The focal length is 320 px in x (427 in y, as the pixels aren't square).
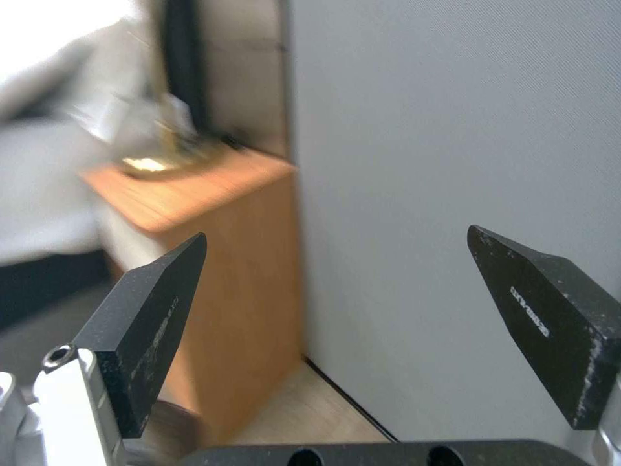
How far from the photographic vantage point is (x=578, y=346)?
0.074 meters

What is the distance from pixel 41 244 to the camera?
31.03 inches

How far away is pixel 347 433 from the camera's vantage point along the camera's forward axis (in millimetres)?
745

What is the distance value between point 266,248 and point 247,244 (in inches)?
2.20

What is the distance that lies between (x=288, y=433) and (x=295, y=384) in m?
0.110

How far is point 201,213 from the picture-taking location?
1.796ft

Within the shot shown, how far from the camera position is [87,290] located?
891 mm

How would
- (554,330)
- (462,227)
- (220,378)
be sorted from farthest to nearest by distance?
(220,378)
(462,227)
(554,330)

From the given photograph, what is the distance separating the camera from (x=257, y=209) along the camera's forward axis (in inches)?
25.45

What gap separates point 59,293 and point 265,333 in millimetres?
587

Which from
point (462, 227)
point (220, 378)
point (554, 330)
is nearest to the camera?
point (554, 330)

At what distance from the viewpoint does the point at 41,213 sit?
0.776 metres

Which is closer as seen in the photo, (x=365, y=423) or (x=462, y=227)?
(x=462, y=227)

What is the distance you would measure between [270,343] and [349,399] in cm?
23.1

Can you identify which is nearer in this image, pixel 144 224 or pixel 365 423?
pixel 144 224

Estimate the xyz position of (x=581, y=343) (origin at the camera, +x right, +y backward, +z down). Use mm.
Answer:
(64, -74, 20)

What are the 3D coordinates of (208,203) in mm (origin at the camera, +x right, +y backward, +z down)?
(-183, -558, -39)

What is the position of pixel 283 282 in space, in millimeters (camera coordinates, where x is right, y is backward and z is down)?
(-69, -758, 90)

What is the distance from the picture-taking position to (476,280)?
1.568ft

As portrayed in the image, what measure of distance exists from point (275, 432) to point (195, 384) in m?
0.230

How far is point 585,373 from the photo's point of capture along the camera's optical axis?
7.3 cm

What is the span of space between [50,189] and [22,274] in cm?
17.4
